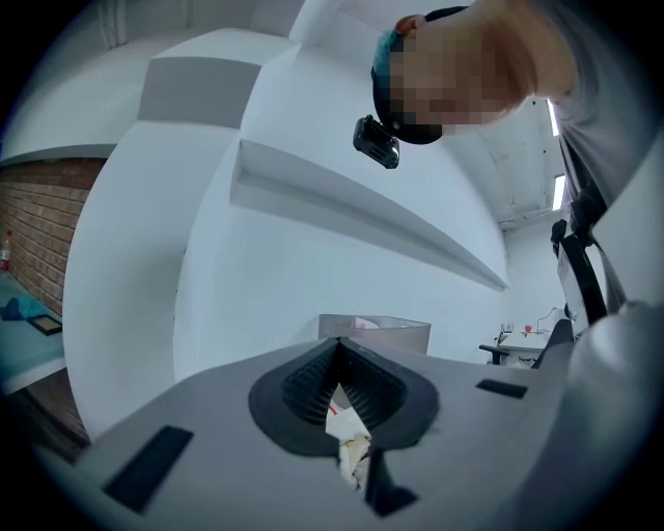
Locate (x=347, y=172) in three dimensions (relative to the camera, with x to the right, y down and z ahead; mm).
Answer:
(45, -320, 505)

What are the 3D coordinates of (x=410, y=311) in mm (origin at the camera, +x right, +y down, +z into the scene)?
(426, 270, 806)

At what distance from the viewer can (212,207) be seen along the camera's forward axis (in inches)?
12.91

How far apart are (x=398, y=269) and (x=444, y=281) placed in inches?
22.10

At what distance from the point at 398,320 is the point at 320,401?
63.4 cm

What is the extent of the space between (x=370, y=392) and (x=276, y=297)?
0.48 metres

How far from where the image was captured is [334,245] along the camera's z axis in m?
0.63

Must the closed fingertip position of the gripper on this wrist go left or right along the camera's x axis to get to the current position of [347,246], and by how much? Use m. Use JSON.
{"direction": "right", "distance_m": 0.047}

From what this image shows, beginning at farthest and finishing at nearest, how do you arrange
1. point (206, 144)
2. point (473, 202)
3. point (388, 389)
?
1. point (473, 202)
2. point (206, 144)
3. point (388, 389)

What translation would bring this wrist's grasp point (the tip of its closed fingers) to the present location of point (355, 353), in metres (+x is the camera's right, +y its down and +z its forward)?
(0.005, 0.001, -0.023)

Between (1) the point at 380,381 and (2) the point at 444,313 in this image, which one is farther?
(2) the point at 444,313

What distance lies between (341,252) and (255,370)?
0.59 metres

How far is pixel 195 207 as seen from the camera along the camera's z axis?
26.2cm

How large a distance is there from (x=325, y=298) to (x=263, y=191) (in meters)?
0.46

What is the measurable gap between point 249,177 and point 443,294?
1.35 meters

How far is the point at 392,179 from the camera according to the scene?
619 millimetres

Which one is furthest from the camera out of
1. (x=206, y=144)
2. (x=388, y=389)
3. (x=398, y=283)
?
(x=398, y=283)

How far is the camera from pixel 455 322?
1106 millimetres

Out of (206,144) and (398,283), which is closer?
(206,144)

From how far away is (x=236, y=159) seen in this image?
1.244ft

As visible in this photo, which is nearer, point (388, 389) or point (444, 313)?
point (388, 389)

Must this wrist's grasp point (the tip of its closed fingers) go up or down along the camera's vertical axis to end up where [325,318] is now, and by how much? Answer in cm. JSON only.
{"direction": "down", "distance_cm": 14.8}

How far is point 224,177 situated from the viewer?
349mm

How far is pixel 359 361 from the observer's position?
8.3 centimetres

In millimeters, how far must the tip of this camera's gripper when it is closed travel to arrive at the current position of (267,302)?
440

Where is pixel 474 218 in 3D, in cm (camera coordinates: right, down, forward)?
(139.9, -45.2, 121.9)

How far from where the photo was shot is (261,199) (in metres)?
0.51
